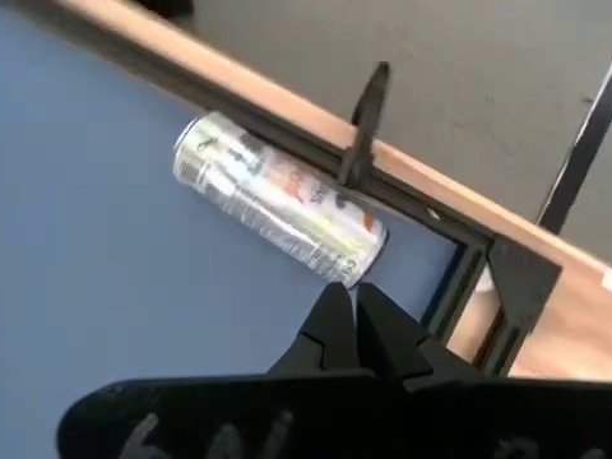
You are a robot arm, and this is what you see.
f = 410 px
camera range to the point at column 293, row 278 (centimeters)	32.1
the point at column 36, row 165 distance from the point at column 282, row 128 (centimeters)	19.1
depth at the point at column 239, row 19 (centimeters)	105.8
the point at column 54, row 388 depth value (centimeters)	31.3
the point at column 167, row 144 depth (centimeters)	31.9
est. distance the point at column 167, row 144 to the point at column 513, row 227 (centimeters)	27.0
